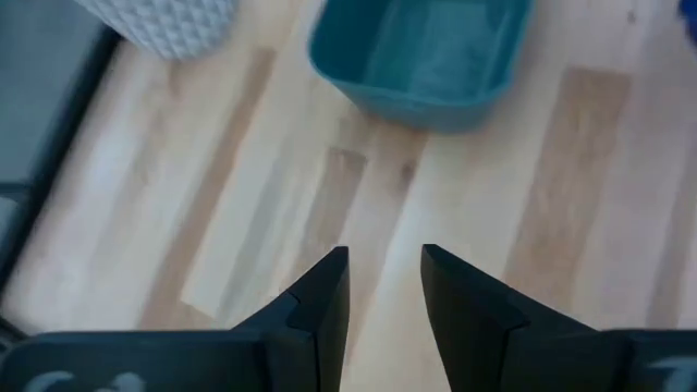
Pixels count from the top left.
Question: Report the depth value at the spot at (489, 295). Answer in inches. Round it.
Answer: It's roughly 3 in from the lens.

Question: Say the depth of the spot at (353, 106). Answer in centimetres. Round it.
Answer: About 33 cm.

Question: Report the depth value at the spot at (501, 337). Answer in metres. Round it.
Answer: 0.06 m or so.

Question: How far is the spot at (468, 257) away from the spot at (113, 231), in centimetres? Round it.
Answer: That's roughly 36 cm.

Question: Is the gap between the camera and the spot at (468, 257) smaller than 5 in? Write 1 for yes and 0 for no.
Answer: 0

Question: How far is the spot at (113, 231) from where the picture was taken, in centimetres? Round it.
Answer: About 38 cm.

